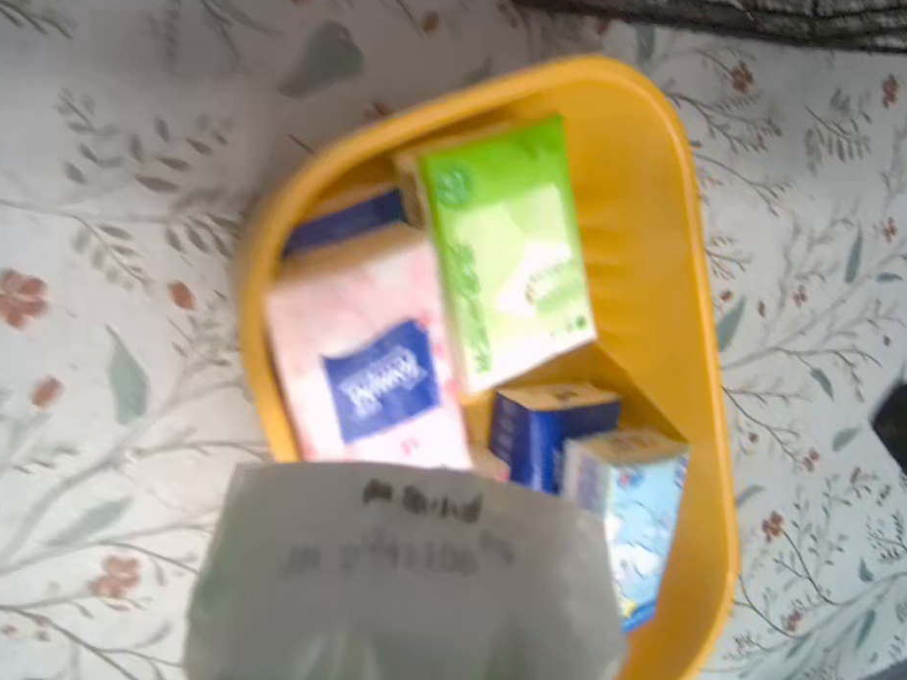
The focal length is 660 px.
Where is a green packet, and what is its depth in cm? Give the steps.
Location: (493, 198)
Opposite edges: (479, 137), (543, 362)
Size in the image = sqrt((543 - 479)^2 + (362 - 137)^2) = 234 px
Physical size ≈ 7.1 cm
Depth = focal length * physical size / size in the image = 660 * 7.1 / 234 = 20.0 cm
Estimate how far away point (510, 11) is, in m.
0.258
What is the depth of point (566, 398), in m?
0.273
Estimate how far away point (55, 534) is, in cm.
21.4
